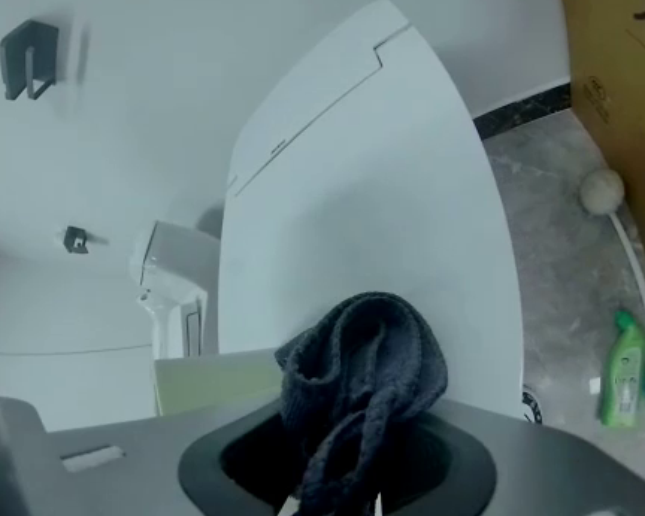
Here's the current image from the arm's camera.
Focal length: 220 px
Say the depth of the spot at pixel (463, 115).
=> 11.5 cm
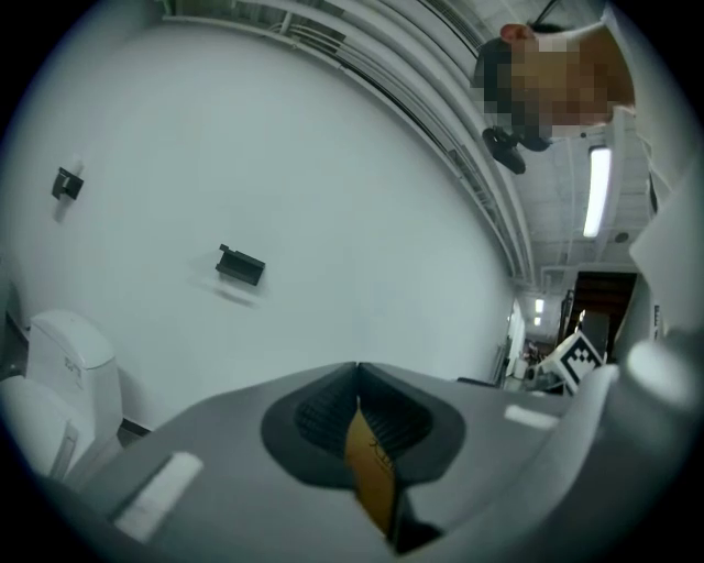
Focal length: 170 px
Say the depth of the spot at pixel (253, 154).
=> 56.5 cm
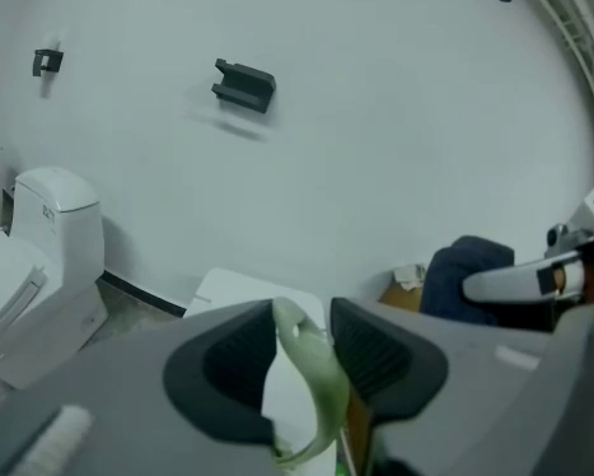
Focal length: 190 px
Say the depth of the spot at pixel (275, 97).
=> 48.9 cm
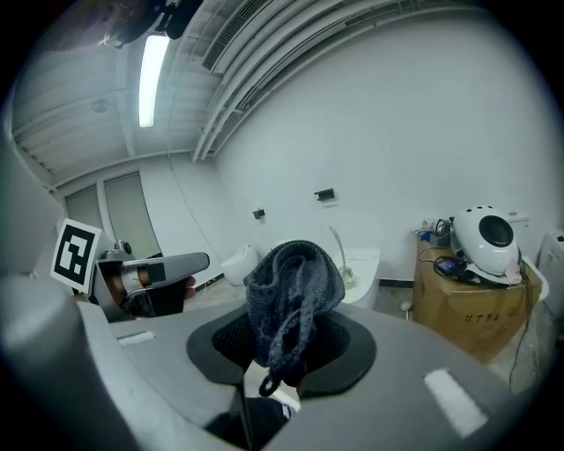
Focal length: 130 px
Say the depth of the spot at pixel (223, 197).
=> 279.0 cm
